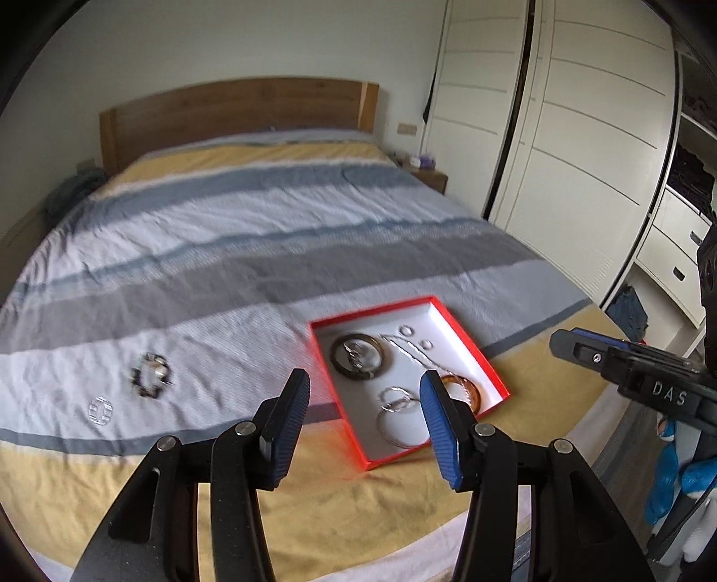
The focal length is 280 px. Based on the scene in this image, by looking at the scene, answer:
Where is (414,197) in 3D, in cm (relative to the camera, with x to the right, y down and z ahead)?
(18.4, -39.7, 95.6)

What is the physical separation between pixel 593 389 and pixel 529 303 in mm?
236

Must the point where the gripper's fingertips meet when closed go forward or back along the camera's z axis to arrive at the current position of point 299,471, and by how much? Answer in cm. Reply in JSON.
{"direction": "forward", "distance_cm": 11.0}

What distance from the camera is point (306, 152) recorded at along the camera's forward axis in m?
1.23

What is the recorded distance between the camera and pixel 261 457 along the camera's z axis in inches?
2.59

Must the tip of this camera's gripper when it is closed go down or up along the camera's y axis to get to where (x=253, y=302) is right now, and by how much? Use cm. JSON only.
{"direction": "up", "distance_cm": 3.8}

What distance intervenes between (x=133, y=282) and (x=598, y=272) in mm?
1707

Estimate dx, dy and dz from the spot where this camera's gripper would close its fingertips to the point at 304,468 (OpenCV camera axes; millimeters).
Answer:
(-62, 134, 114)

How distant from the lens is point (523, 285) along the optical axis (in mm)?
572

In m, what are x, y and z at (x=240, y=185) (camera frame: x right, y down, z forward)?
(-0.444, -0.428, 0.856)

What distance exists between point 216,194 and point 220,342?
2.190 feet

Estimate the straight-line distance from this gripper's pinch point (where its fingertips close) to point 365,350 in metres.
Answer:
0.26

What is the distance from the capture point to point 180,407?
26.6 centimetres

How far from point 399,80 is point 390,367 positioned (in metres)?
2.06

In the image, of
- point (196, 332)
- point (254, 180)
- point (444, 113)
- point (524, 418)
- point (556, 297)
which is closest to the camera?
point (524, 418)

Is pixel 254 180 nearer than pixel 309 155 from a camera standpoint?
Yes

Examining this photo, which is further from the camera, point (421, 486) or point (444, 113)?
point (444, 113)

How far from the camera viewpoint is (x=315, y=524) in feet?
0.66

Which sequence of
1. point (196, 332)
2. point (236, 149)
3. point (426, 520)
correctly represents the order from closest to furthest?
point (426, 520), point (196, 332), point (236, 149)

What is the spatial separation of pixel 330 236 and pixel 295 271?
15.8 cm

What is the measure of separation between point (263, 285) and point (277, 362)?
163 millimetres

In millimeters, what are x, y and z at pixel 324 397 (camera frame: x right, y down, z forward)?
(-48, 113, 321)

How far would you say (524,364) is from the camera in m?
0.39

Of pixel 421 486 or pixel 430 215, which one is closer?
pixel 421 486

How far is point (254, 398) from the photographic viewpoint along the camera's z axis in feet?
0.98

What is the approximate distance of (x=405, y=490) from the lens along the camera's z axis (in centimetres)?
23.8

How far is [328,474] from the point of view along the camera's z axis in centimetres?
24.4
